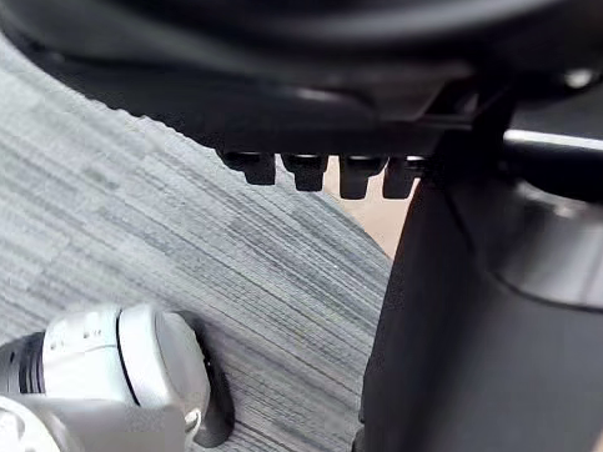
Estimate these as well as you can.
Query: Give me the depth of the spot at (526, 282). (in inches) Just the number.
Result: 1.4
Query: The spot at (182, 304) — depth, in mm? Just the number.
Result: 551
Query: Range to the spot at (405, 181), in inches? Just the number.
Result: 4.2
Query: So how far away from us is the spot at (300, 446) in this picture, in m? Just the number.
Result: 0.556
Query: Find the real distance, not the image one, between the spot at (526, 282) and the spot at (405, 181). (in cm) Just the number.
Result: 7.4
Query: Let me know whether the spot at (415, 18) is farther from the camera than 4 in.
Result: No
